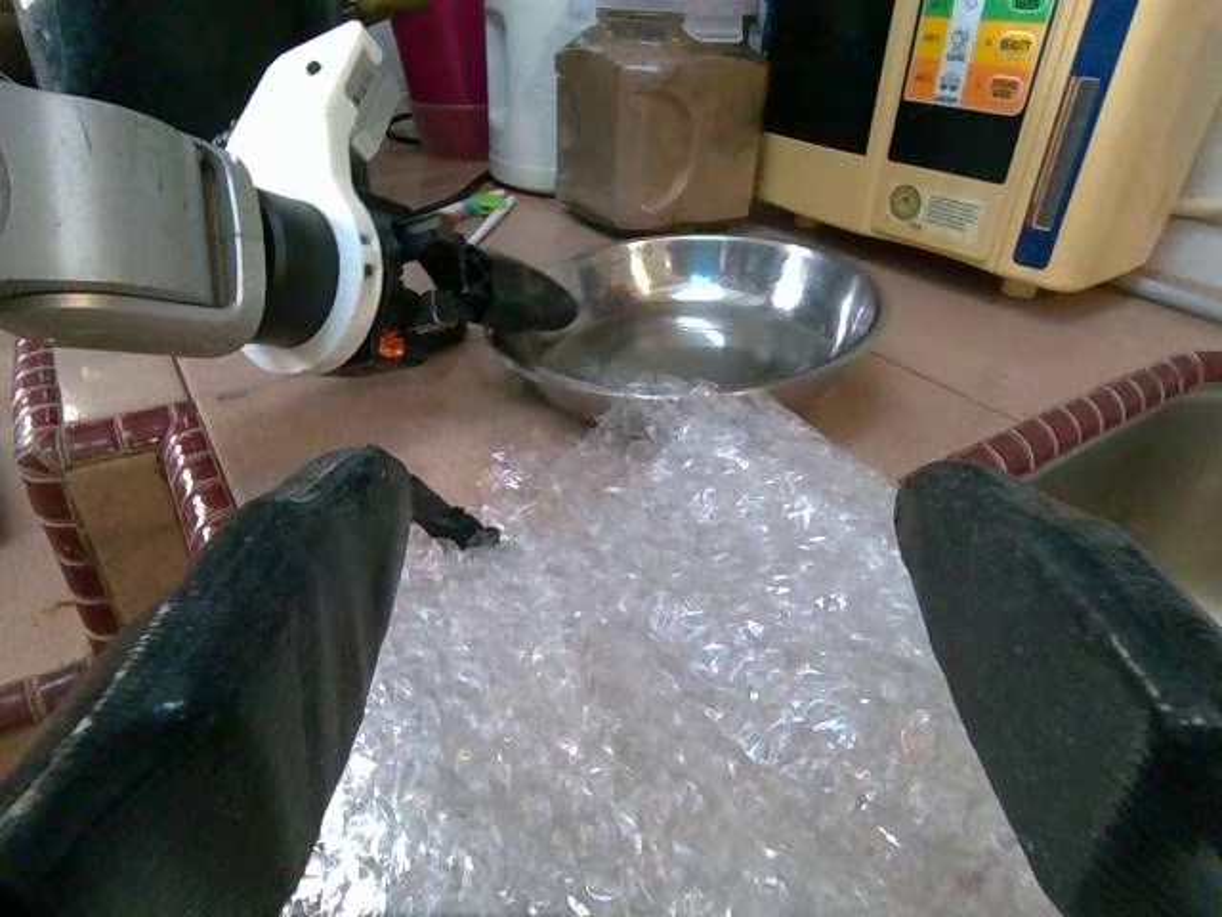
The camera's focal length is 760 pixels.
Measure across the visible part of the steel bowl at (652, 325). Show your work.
True size: about 15.9 cm
Edge pixels: (493, 334), (881, 313)
Size in the image = sqrt((881 - 493)^2 + (334 - 313)^2) = 389 px
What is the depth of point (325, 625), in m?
0.072
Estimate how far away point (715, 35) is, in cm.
44.2
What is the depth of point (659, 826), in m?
0.128
